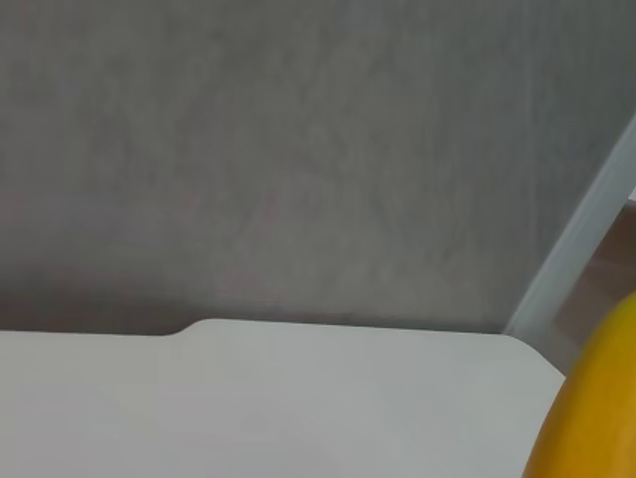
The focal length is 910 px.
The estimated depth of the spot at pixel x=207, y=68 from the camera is 18.5 in.
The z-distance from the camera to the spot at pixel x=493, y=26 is 22.5 in.
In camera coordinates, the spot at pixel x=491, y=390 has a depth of 26.7 in.
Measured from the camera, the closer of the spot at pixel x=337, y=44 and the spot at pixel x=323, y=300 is the spot at pixel x=337, y=44.
